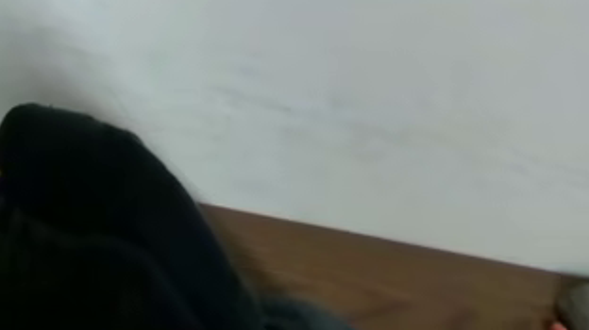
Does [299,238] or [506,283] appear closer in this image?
[299,238]

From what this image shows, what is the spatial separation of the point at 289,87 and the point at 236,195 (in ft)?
0.451

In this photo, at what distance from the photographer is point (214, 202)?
538 millimetres

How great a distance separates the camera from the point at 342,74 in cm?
42.8

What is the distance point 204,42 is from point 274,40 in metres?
0.045

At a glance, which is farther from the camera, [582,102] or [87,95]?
[582,102]

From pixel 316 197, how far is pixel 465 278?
0.682ft

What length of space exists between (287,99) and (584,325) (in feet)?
1.401

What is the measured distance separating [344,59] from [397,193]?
0.179 metres

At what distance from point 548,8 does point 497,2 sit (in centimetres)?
3.5

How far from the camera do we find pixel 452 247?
654 mm

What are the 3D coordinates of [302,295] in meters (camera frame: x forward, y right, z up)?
(0.541, 0.006, -0.115)

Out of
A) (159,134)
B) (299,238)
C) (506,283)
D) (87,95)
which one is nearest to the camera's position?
(87,95)

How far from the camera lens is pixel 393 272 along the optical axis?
1.995 ft

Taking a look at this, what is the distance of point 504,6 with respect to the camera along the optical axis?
1.301ft

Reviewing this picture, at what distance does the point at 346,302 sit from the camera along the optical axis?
1.836ft

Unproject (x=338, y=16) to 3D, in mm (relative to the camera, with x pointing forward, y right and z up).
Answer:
(387, 26, 92)

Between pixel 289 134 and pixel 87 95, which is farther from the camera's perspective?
pixel 289 134

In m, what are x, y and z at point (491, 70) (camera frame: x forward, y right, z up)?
(0.442, 0.135, 0.065)

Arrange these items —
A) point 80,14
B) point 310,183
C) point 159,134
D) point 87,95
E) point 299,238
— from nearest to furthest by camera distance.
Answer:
point 80,14 → point 87,95 → point 159,134 → point 310,183 → point 299,238

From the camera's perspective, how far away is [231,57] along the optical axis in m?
0.403

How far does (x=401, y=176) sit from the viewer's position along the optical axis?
0.535 m

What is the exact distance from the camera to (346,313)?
1.813 feet
